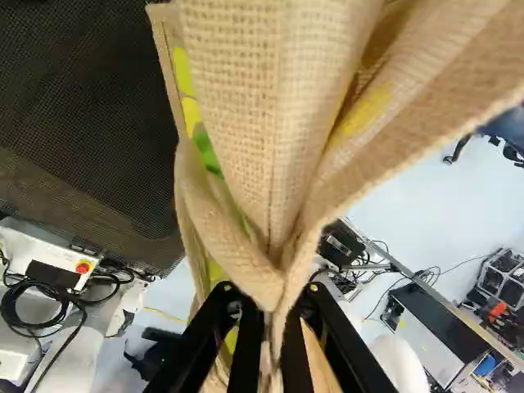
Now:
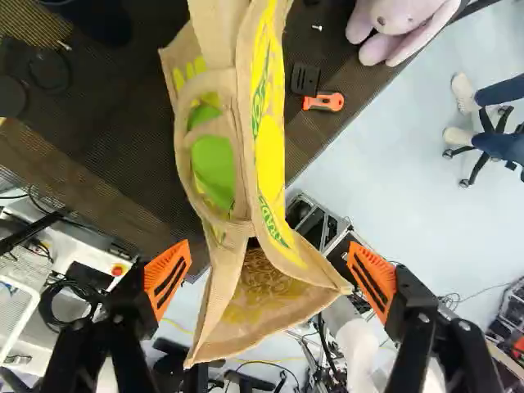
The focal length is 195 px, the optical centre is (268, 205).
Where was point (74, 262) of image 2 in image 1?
[33, 261]
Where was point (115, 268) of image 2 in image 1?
[79, 266]
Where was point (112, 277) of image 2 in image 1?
[78, 274]
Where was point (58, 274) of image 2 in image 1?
[17, 275]
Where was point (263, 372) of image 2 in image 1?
hidden
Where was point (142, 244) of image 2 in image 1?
[99, 239]
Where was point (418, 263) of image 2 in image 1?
[402, 240]
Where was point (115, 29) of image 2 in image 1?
out of view
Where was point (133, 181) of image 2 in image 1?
[79, 167]
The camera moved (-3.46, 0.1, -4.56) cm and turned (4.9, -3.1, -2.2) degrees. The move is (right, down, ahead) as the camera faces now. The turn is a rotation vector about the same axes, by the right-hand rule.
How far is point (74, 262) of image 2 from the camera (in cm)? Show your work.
Match in image 1: (33, 261)
Lens distortion: too large to triangulate
Estimated depth ≈ 55.6 cm
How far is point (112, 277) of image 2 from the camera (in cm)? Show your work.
Match in image 1: (78, 274)
Lens distortion: too large to triangulate
Estimated depth ≈ 59.9 cm
